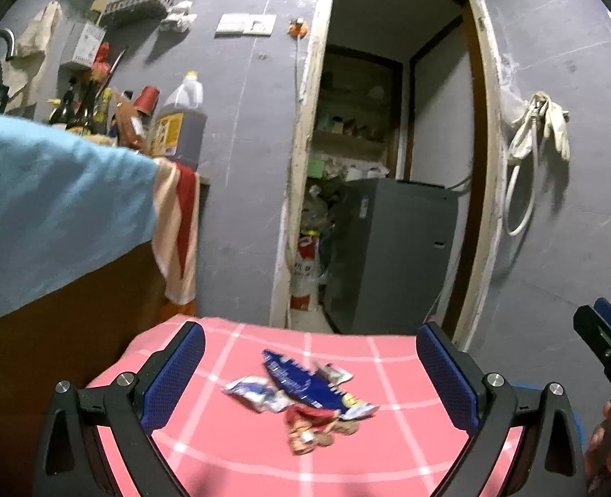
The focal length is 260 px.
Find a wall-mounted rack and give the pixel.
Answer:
(138, 3)

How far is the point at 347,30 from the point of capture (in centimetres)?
149.5

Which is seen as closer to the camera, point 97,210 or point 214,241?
point 97,210

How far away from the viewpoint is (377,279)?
1.126m

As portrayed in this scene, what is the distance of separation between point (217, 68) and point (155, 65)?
0.723ft

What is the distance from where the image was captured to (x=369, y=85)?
1.813 metres

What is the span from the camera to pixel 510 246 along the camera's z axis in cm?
75.6

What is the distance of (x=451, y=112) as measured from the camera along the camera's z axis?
1198 millimetres

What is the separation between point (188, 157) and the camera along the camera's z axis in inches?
18.89

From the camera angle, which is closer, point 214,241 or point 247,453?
point 247,453

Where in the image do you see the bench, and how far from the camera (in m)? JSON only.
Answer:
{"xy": [348, 463], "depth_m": 0.165}

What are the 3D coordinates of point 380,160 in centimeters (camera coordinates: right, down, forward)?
(61.0, -72.0, 195.1)

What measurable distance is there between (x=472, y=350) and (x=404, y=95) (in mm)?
1915

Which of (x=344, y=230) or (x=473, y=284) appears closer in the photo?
(x=473, y=284)

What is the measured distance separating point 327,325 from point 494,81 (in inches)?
60.95

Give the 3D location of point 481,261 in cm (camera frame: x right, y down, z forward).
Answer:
(65.3, 4.7, 79.3)

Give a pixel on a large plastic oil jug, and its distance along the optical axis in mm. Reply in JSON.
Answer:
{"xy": [180, 119], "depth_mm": 442}

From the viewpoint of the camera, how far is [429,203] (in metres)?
1.109

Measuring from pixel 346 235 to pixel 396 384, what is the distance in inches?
44.08

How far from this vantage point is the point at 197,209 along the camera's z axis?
20.22 inches
